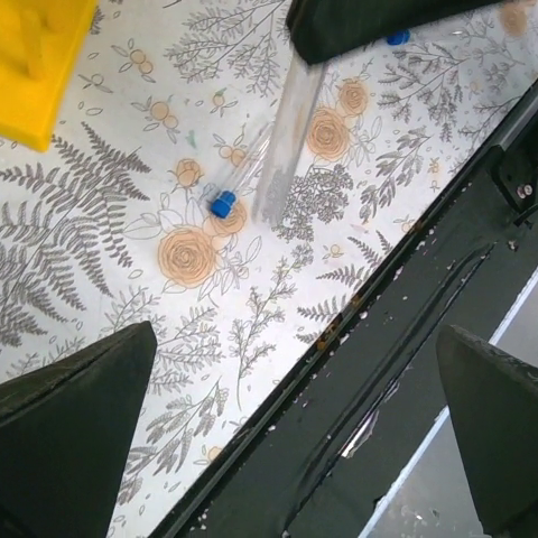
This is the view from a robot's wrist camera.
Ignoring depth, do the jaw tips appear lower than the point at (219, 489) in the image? No.
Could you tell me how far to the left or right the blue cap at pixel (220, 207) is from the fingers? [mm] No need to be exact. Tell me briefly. About 52 mm left, I think.
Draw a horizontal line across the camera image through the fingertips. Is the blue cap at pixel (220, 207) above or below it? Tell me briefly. In the camera image, the blue cap at pixel (220, 207) is above the fingertips.
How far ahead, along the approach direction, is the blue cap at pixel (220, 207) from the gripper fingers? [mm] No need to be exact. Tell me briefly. 163 mm along the approach axis.
